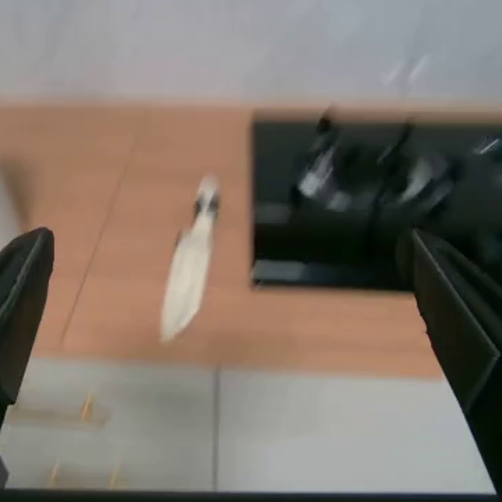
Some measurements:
The width across the knife works out to four centimetres.
